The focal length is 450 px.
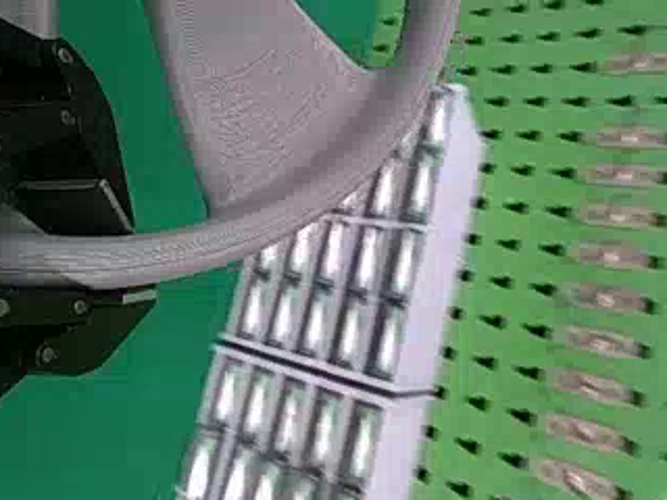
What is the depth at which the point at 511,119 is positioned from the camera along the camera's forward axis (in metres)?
0.603

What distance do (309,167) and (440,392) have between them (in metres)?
0.477

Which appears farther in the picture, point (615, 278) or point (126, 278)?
point (615, 278)

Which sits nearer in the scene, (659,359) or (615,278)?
(659,359)

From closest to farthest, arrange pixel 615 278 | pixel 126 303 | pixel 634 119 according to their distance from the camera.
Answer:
pixel 126 303 < pixel 615 278 < pixel 634 119

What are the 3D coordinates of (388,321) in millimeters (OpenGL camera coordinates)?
(55, -71, -446)

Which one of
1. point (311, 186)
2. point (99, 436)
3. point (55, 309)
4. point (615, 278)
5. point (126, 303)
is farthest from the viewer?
point (615, 278)

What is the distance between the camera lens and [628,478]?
17.69 inches

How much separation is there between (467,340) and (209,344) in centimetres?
31.1

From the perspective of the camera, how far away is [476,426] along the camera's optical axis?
525mm

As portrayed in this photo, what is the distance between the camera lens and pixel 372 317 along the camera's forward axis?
17.83 inches

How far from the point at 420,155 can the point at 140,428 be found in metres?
0.399

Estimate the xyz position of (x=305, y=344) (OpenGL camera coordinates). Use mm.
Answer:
(-30, -102, -483)

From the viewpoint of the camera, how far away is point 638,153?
524 mm

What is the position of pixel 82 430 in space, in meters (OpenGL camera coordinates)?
(-0.221, -0.159, -0.393)

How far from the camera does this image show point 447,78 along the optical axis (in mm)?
663

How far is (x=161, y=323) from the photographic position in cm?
45.5

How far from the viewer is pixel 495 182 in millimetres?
591

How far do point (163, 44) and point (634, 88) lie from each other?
60.0 centimetres

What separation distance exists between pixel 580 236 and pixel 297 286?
1.112 feet

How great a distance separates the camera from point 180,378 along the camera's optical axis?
0.485 metres

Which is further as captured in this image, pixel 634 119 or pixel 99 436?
pixel 634 119

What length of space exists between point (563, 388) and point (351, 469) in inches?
10.08
